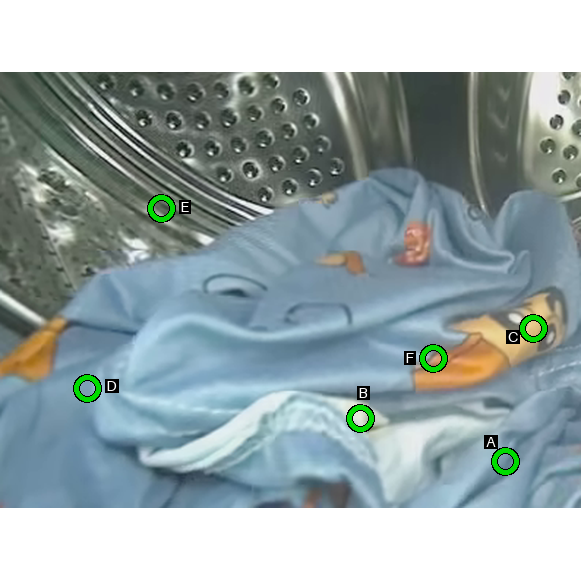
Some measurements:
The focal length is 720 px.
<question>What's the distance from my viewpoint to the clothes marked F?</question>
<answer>Depth: 15.1 centimeters.</answer>
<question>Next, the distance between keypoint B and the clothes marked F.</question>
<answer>2.5 centimeters or so.</answer>
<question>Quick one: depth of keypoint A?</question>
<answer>Roughly 13.4 centimeters.</answer>
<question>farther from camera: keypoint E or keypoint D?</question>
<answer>Keypoint E is further away.</answer>
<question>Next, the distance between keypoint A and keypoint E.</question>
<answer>Just about 36.1 centimeters.</answer>
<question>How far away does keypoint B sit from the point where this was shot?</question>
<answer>I'd say 13.6 centimeters.</answer>
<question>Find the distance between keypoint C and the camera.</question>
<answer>Its depth is about 15.8 centimeters.</answer>
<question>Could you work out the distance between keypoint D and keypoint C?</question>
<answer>Somewhere around 9.3 centimeters.</answer>
